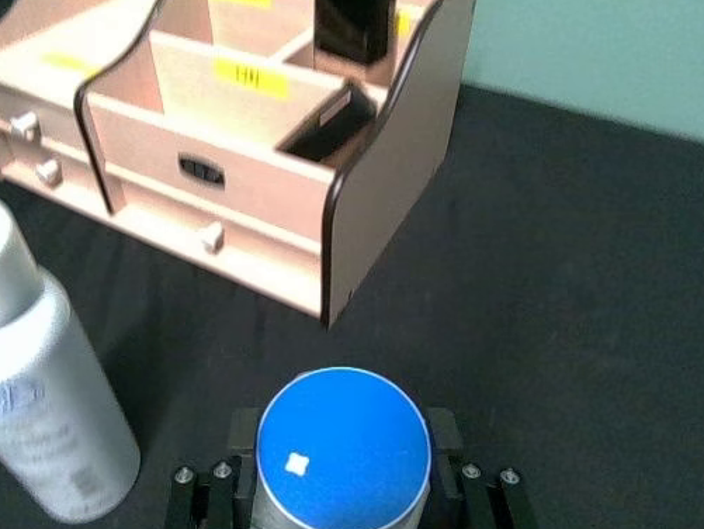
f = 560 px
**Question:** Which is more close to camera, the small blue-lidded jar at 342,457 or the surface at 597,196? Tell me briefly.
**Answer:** Looks like the small blue-lidded jar at 342,457.

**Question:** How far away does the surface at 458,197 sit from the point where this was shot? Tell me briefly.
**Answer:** It's 39.4 centimetres away.

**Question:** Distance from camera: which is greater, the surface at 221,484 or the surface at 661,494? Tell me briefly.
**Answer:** The surface at 661,494 is further away.

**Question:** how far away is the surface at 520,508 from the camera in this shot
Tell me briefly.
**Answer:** I'd say 13.3 centimetres.

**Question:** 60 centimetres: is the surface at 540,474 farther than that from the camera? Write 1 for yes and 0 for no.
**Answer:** 0

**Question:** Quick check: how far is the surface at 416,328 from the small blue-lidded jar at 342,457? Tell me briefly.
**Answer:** Straight line: 16.8 centimetres.

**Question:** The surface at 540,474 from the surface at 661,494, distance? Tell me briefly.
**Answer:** Approximately 5.2 centimetres.

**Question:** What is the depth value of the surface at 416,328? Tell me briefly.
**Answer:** I'd say 31.0 centimetres.

